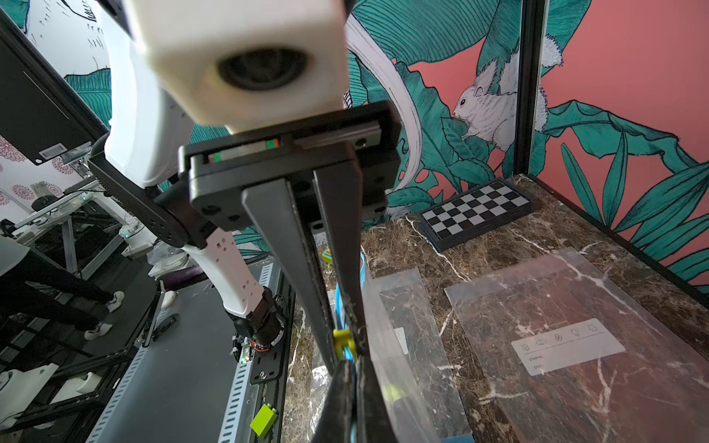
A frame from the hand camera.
- How long does the checkerboard measure from end to end?
- 24.8 cm
